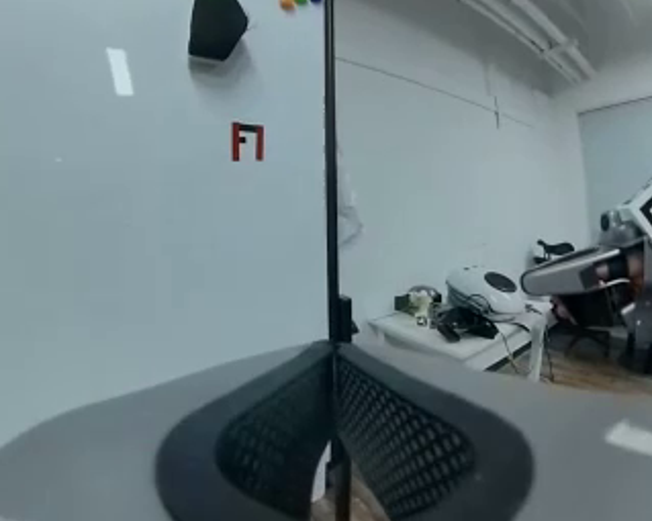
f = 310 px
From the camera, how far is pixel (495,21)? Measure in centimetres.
166.8 centimetres
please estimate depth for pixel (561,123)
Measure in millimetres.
2752 millimetres
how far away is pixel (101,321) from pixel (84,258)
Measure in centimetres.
8.2 centimetres
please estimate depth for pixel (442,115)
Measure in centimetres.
187.4 centimetres
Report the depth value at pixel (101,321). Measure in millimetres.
346 millimetres
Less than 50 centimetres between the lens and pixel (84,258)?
yes
